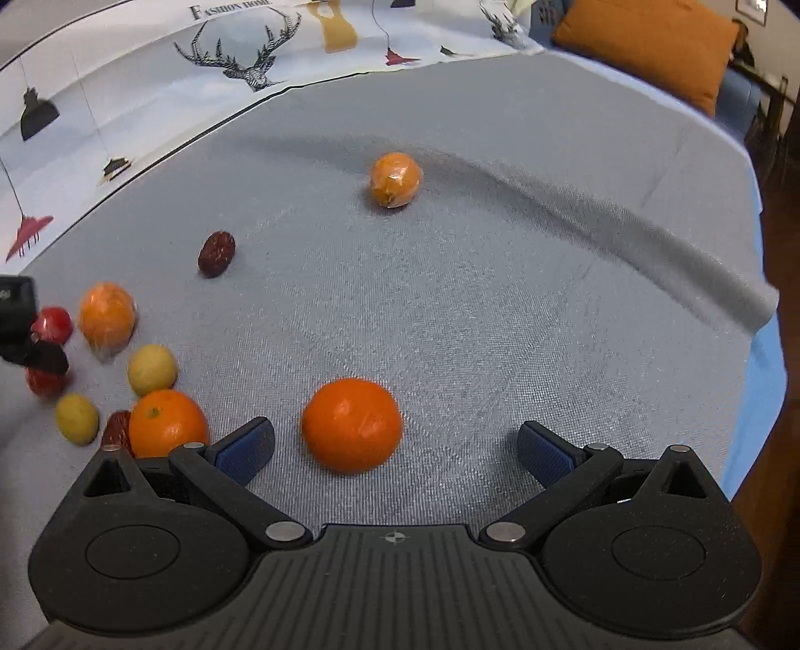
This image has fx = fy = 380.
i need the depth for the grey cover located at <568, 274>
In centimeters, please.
Around 20.2 cm.
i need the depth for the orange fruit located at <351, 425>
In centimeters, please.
Around 12.9 cm.
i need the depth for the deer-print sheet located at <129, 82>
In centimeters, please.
Around 28.9 cm.
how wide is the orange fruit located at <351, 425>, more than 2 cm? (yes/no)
Yes.
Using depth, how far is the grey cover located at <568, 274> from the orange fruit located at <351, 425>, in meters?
Around 0.153 m.
